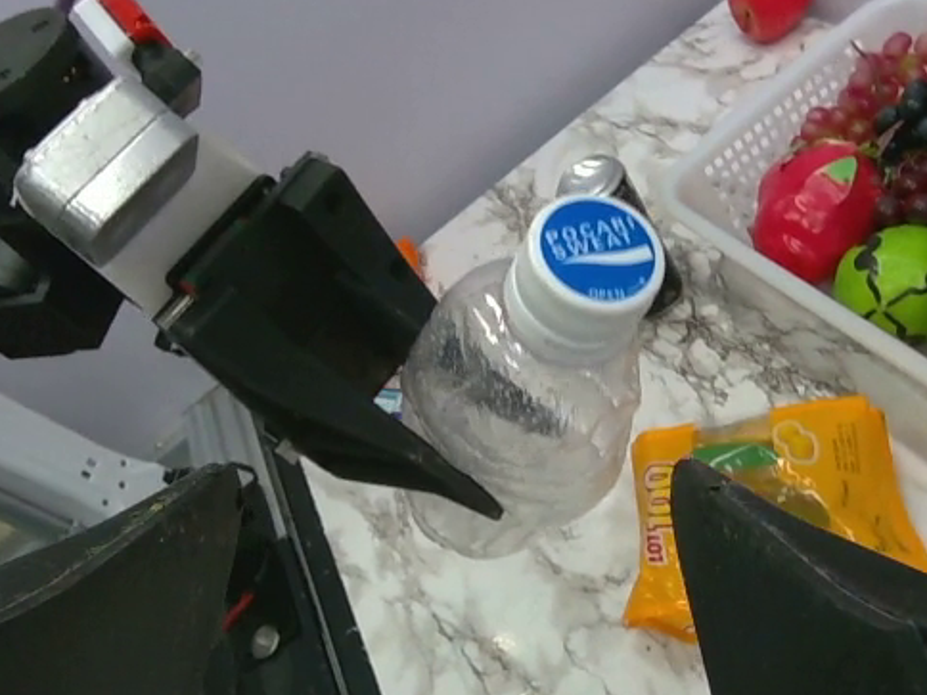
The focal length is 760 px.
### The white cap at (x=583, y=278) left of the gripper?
No.

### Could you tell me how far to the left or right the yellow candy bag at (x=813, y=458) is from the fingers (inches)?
Best guess: 8 in right.

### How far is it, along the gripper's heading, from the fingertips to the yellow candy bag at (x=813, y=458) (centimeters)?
17 cm more.

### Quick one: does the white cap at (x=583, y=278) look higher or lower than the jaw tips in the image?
In the image, the white cap at (x=583, y=278) appears higher than the jaw tips.

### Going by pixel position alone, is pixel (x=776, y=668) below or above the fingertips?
In the image, pixel (x=776, y=668) is below the fingertips.

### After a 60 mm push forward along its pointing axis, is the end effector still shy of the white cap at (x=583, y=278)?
No.

